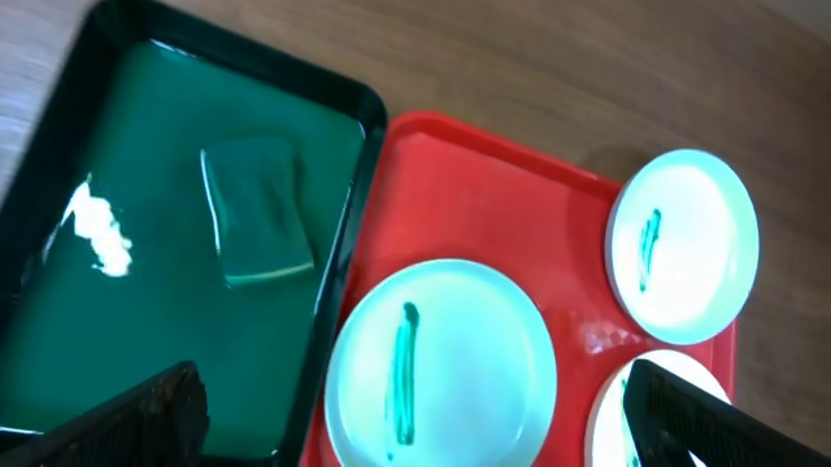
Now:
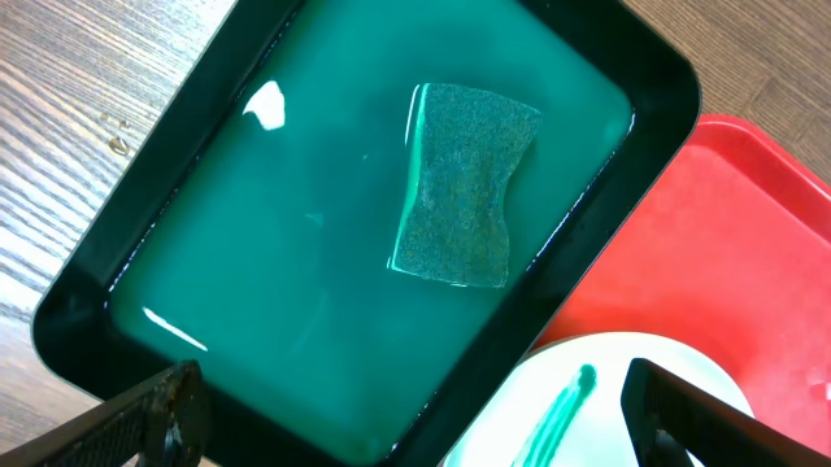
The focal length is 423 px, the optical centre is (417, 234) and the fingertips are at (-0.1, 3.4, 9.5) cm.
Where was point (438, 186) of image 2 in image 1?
[238, 210]
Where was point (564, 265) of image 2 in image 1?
[348, 236]
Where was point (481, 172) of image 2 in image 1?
[264, 190]
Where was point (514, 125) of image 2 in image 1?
[275, 152]
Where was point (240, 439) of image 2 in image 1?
out of view
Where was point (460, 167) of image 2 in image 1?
[248, 191]
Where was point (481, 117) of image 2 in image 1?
[249, 155]
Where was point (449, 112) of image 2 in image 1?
[226, 159]
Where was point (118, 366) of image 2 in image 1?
out of view
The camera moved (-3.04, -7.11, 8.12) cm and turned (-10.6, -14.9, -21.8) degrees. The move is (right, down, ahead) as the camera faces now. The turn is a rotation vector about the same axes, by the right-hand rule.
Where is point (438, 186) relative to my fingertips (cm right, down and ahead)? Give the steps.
Same point in image 1: (238, 210)
Lens distortion: small
Without the rotation = (238, 210) rotated by (10.6, 14.9, 21.8) degrees = (386, 92)
Disparity in y = 92 - 186 = -94 px
Pixels from centre = 92 - 234 = -142 px
Depth = (focal length * move down - pixels from centre * move ahead) / disparity = (423 * (-7.11) - (-142) * 8.12) / (-94) = (-3007.53 - (-1153.04)) / (-94) = -1854.49 / (-94) = 19.7 cm
Right of the camera = (x - centre x) * depth / focal length = (438 - 417) * 19.7 / 423 = 1.0 cm
Down from the camera = (y - centre y) * depth / focal length = (186 - 234) * 19.7 / 423 = -2.2 cm
From the fingertips = (right, down, depth) - fingertips = (1.0, -2.2, 19.7) - (-0.1, 3.4, 9.5) = (1.1, -5.6, 10.2) cm
If I closed now, would that point be between the fingertips? no
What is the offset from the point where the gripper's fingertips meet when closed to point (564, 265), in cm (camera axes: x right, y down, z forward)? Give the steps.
Same point in image 1: (348, 236)
Lens distortion: small
Without the rotation = (348, 236) rotated by (10.6, 14.9, 21.8) degrees = (475, 153)
Disparity in y = 153 - 265 = -112 px
Pixels from centre = 153 - 234 = -81 px
Depth = (focal length * move down - pixels from centre * move ahead) / disparity = (423 * (-7.11) - (-81) * 8.12) / (-112) = (-3007.53 - (-657.72)) / (-112) = -2349.81 / (-112) = 21.0 cm
Right of the camera = (x - centre x) * depth / focal length = (564 - 417) * 21.0 / 423 = 7.3 cm
Down from the camera = (y - centre y) * depth / focal length = (265 - 234) * 21.0 / 423 = 1.5 cm
From the fingertips = (right, down, depth) - fingertips = (7.3, 1.5, 21.0) - (-0.1, 3.4, 9.5) = (7.4, -1.9, 11.5) cm
If I closed now, would that point be between the fingertips? no
